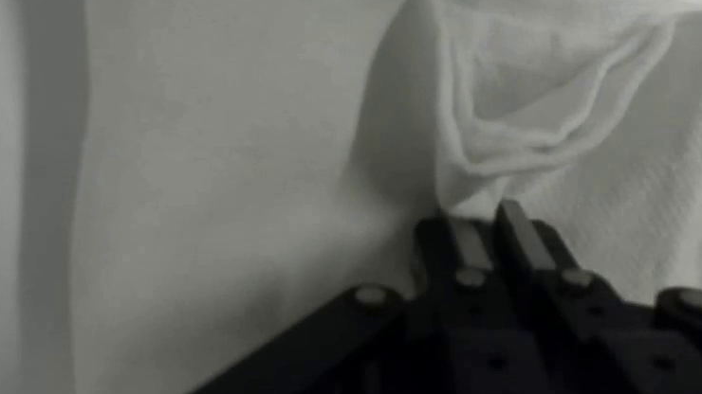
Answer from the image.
- the surface at (245,158) depth estimate: 15 centimeters
- dist the surface at (675,145) to the surface at (245,158): 10 centimeters
- the surface at (420,317) camera distance: 13 centimeters
